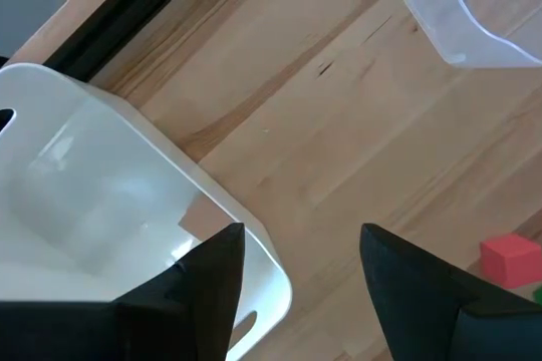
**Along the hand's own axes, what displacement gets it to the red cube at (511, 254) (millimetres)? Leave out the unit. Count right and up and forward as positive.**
[174, -85, 125]

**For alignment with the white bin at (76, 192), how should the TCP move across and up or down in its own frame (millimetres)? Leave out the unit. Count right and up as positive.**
[-165, -35]

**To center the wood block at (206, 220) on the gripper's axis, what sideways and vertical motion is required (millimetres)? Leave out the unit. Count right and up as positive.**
[-62, -49]

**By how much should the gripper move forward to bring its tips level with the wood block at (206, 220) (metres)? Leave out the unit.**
0.11

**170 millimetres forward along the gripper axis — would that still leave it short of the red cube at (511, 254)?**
No.

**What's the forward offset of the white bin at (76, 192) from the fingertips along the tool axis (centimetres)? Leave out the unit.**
13

